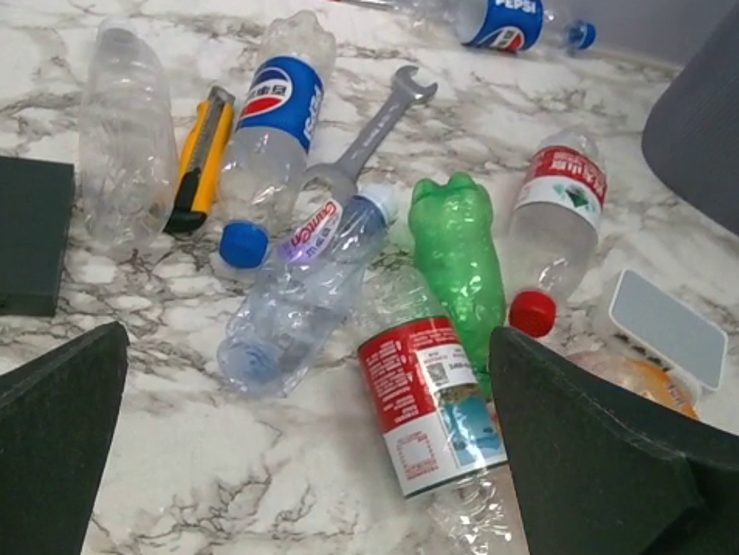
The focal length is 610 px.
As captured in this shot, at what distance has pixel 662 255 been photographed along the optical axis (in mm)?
585

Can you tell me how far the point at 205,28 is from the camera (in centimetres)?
53.3

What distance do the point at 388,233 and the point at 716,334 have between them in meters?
0.286

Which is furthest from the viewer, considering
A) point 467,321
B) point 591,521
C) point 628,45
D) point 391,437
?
point 628,45

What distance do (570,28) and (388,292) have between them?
0.497 m

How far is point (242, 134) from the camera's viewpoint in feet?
1.378

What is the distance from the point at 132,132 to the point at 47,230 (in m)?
0.081

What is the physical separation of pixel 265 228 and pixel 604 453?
339mm

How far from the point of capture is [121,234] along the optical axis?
1.181ft

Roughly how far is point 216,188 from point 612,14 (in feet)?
1.877

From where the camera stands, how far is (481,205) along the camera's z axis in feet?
1.419

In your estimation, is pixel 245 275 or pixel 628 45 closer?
pixel 245 275

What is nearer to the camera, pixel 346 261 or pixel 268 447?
pixel 268 447

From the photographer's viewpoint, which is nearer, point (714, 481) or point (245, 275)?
point (714, 481)

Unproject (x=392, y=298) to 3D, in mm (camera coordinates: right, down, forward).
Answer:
(15, 13, 395)

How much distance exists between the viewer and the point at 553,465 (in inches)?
4.33

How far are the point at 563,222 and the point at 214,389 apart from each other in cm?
29.0

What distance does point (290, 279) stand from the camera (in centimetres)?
40.0

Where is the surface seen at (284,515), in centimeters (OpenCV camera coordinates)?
(-4.8, 13.3, 34.0)

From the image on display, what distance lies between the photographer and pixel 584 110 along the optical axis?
0.675 meters

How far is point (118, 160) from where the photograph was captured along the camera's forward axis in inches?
14.63

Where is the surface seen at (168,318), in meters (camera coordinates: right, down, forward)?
(-0.127, 0.026, 0.375)

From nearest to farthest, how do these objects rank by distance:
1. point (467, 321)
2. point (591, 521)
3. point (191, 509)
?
point (591, 521) < point (191, 509) < point (467, 321)
